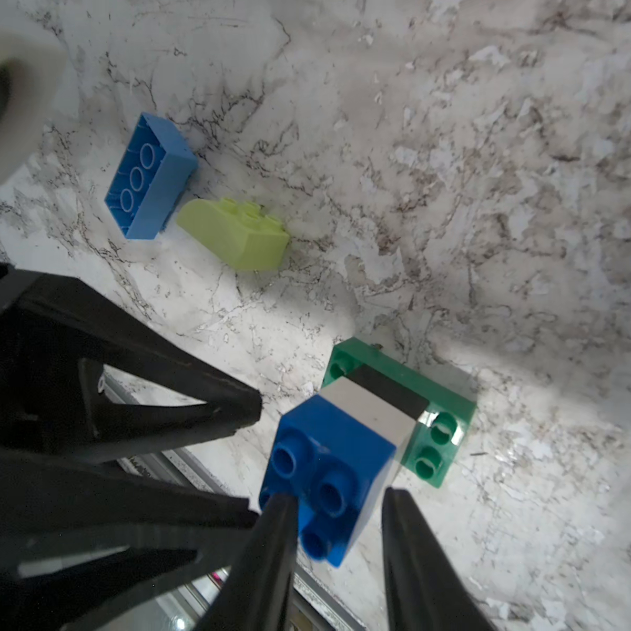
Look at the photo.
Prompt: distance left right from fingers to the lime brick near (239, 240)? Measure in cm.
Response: 4.3 cm to the left

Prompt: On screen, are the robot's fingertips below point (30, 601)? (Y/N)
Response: N

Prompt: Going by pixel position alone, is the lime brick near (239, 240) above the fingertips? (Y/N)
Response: Y

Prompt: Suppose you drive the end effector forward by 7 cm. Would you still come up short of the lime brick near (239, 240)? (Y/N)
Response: Y

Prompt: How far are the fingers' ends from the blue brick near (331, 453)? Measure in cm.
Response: 1.7 cm

